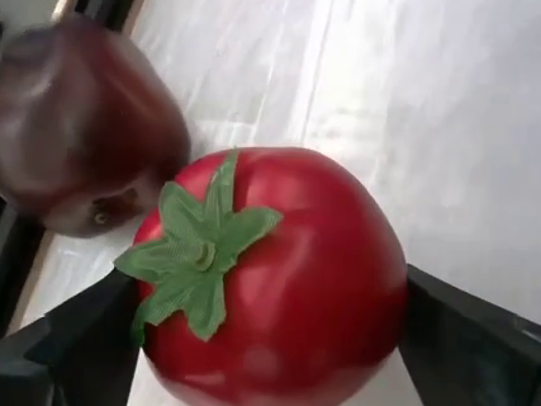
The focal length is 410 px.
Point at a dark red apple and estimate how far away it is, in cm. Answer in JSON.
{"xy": [86, 135], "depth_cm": 11.9}
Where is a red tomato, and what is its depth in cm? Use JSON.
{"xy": [303, 341], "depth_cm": 7.9}
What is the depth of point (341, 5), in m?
0.175
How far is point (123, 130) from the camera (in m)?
0.125
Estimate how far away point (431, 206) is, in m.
0.145
